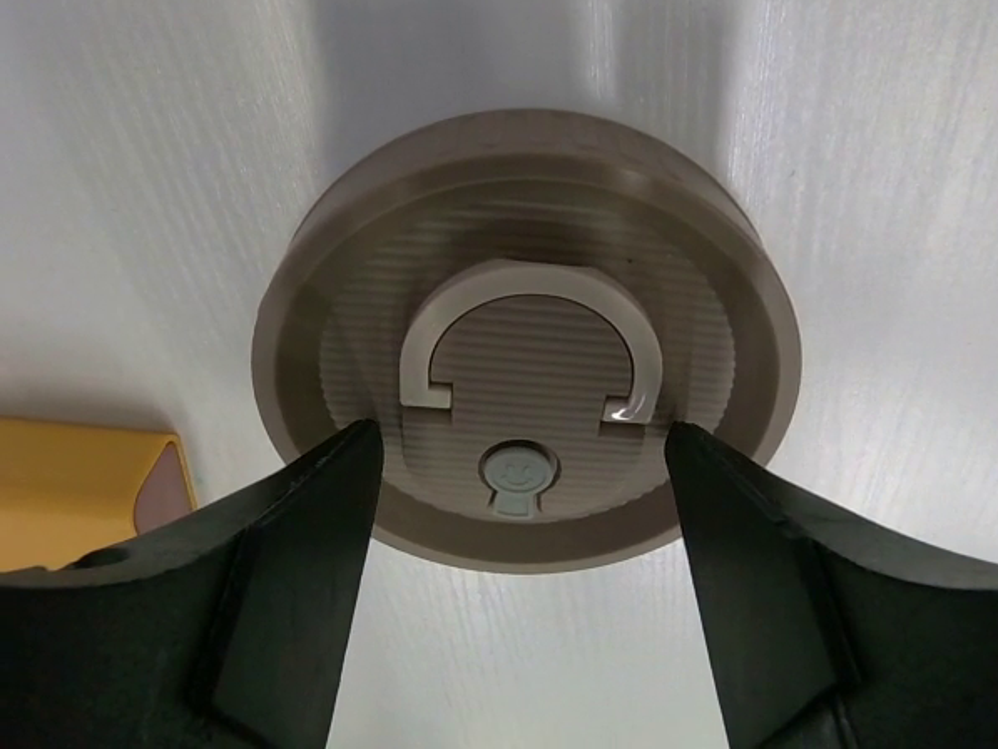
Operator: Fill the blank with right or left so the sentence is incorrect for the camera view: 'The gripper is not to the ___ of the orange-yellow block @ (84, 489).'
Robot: Right.
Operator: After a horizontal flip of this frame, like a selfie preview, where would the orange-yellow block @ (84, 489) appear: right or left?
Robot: Right.
